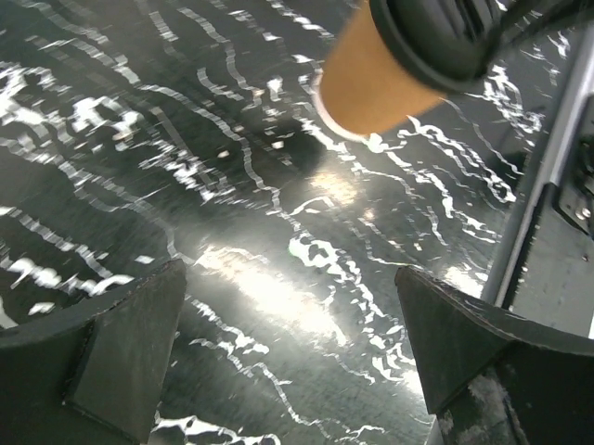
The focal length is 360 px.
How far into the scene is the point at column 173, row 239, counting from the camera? 0.271 m
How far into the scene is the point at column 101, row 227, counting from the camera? 0.255 m
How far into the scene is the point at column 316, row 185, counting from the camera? 0.322 m
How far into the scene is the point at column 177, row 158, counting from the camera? 0.281 m
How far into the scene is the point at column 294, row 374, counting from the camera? 0.289 m
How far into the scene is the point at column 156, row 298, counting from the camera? 0.115 m
